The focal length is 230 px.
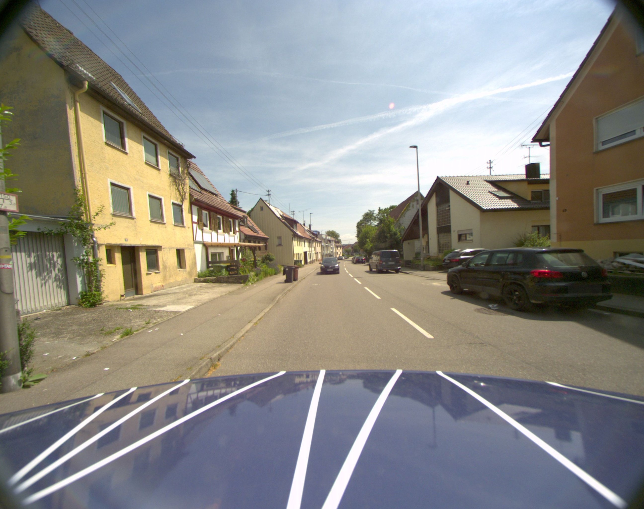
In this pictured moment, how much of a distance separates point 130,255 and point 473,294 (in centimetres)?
1259

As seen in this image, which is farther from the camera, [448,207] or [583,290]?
[448,207]

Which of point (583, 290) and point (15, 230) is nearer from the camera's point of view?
point (15, 230)

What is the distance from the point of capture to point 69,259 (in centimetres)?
654

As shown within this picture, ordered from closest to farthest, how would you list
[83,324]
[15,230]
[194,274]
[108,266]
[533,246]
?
1. [15,230]
2. [83,324]
3. [108,266]
4. [194,274]
5. [533,246]

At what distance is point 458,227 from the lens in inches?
758

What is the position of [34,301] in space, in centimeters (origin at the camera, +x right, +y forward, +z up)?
(-745, 584, -115)

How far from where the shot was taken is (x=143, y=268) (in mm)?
9077

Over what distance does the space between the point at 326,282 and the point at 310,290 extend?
11.2 ft

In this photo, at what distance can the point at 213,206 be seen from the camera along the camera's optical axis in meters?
15.0

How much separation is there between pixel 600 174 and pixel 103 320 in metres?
17.4

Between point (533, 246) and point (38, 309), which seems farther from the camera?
point (533, 246)

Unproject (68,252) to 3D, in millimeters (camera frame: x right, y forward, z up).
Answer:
(-7328, 6514, 133)

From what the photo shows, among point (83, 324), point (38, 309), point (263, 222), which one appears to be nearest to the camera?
point (83, 324)

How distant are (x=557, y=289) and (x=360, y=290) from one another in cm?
679

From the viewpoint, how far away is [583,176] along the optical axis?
939 centimetres

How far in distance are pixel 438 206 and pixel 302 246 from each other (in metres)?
21.6

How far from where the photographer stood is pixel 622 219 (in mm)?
8477

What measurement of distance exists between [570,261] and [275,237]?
27158 mm

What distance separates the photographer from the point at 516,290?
5839 mm

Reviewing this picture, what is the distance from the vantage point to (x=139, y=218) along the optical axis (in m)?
9.17

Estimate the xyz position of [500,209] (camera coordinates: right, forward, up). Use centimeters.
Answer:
(1249, 1599, 338)

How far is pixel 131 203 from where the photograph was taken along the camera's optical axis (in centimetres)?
882
